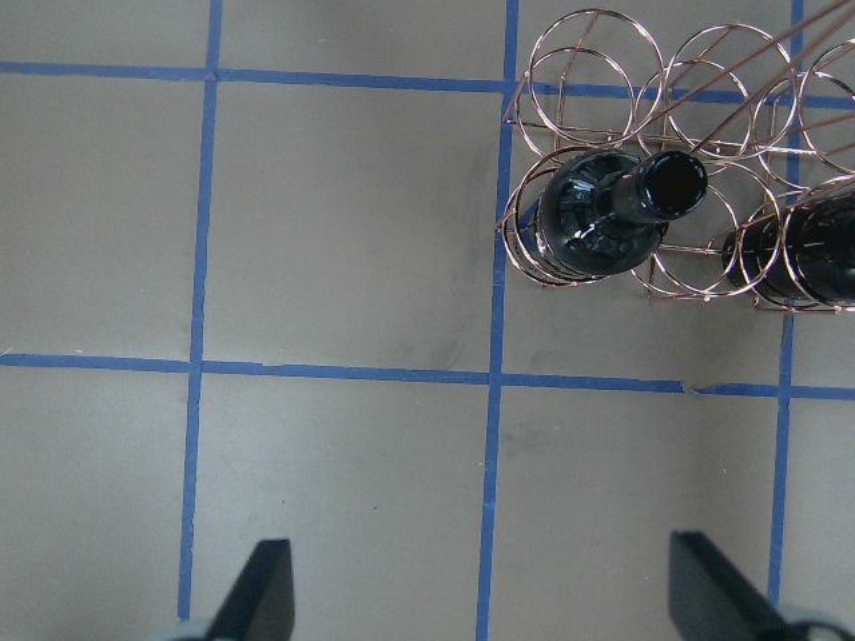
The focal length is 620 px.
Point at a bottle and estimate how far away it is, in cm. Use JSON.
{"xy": [607, 207], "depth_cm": 30.5}
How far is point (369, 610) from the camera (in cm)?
50.5
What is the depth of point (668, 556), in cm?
50.5
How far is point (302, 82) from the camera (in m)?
0.50
